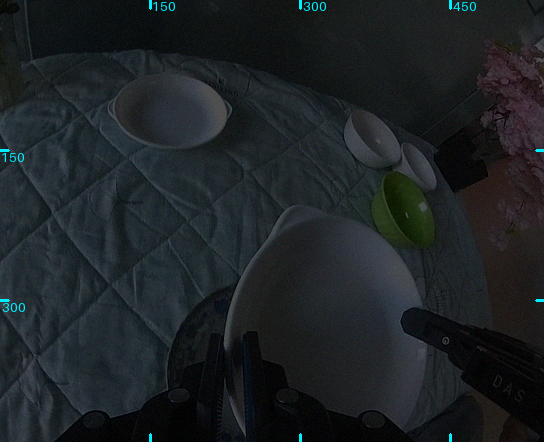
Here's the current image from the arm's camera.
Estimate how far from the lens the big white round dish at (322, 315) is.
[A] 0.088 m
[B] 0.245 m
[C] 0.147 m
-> [C]
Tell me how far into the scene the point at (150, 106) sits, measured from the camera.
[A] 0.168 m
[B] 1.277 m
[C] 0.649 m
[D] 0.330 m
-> [D]
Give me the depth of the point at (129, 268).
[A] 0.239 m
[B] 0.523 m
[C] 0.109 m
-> [A]
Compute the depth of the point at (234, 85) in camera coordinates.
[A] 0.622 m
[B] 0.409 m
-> [B]
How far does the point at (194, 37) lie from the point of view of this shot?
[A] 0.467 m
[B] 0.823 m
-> [A]
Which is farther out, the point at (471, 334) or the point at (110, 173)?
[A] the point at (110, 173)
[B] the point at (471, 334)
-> [A]
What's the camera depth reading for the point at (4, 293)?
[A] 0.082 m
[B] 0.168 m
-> [B]
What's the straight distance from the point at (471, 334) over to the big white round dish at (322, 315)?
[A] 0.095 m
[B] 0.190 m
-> [A]
